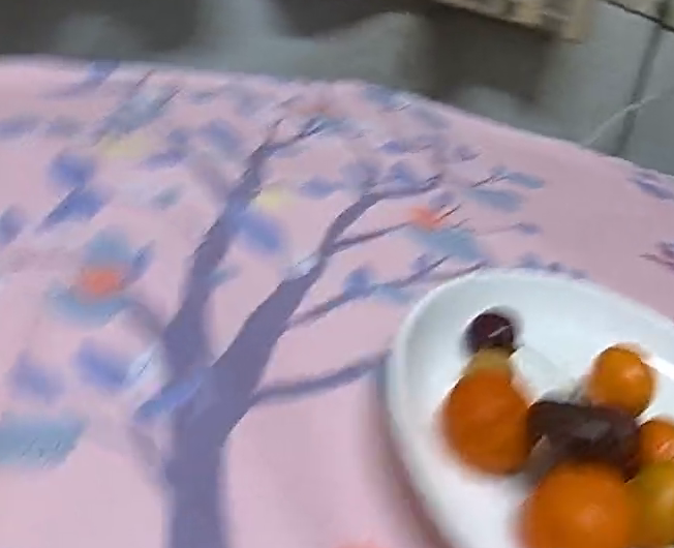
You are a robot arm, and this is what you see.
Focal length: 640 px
(1) Estimate depth: point 575,266. (in inches)
Solution: 17.9
(2) Order point 272,408 and point 325,26 by distance to the camera: which is closest?
Solution: point 272,408
(3) How far are point 248,148 and point 296,407 from each other? (in inches)
Solution: 10.1
(4) Checking: how far is point 248,148 from my camera right now? (in inches)
Solution: 18.5
(5) depth check: point 366,24 vs point 289,361, which is farther
Solution: point 366,24
(6) Determine the distance from point 366,24 to point 575,266. (in inches)
Solution: 27.2
(7) Find the depth of point 296,407. (in inches)
Solution: 10.6
